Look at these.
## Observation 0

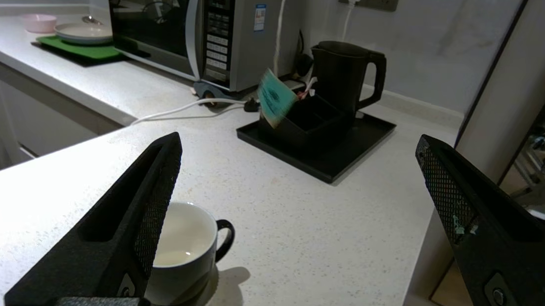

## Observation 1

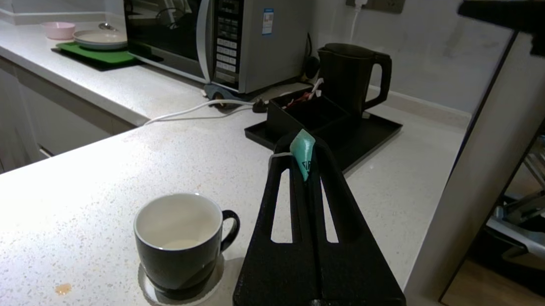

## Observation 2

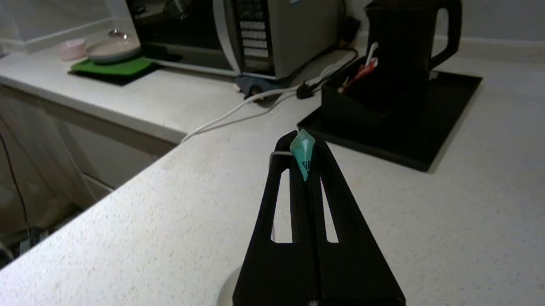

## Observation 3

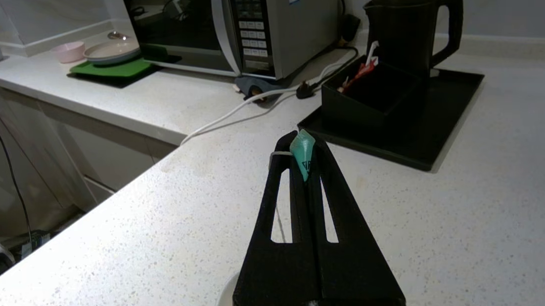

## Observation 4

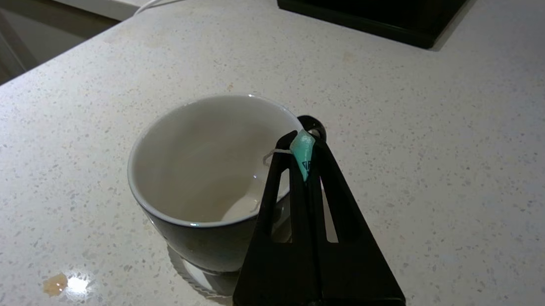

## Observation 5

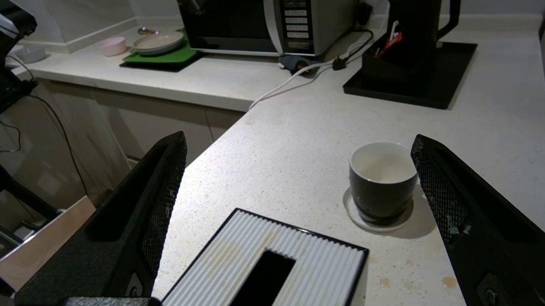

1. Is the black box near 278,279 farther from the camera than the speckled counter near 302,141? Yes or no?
No
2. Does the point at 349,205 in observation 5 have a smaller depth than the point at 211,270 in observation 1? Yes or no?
No
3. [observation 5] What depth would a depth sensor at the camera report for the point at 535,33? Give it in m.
0.920
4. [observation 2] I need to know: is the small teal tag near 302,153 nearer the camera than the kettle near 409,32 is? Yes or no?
Yes
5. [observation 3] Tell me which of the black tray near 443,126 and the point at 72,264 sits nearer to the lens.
point at 72,264
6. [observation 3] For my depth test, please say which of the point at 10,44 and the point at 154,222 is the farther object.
point at 10,44
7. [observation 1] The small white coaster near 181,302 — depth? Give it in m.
0.361
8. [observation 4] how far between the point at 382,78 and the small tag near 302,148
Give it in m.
0.298
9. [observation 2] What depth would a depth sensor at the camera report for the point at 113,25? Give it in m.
1.573
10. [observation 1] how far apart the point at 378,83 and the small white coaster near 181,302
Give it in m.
0.877
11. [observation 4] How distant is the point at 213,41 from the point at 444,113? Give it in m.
0.298
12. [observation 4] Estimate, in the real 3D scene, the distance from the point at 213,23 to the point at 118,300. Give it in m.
0.390
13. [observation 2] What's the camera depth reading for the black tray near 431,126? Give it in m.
0.570
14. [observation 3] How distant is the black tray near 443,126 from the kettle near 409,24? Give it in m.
0.196
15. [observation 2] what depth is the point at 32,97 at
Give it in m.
1.150
